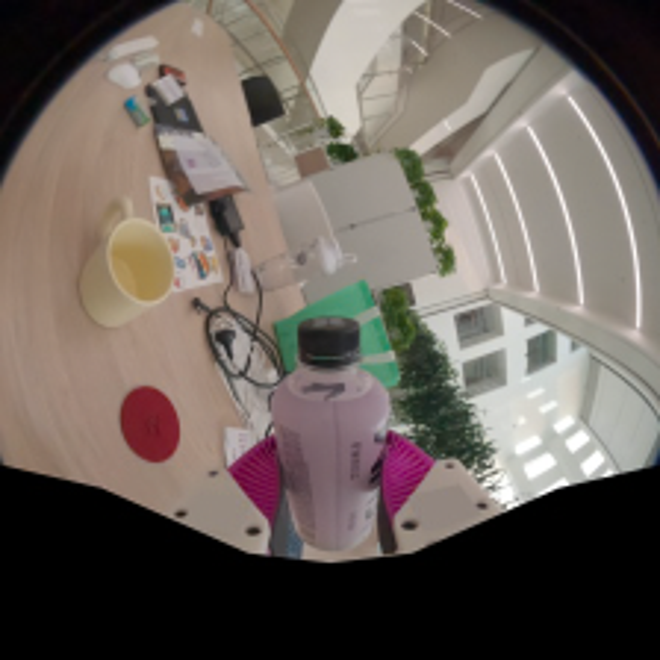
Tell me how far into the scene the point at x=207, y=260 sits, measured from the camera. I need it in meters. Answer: about 0.430 m
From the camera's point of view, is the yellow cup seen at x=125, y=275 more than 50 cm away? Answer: no
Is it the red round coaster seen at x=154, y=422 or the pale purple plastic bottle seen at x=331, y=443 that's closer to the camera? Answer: the pale purple plastic bottle
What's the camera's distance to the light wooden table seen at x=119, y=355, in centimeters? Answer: about 21.0 cm
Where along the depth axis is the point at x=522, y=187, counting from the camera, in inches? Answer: about 143.2 in
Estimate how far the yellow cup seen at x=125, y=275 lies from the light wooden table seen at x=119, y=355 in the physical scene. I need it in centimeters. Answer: about 9.3 cm
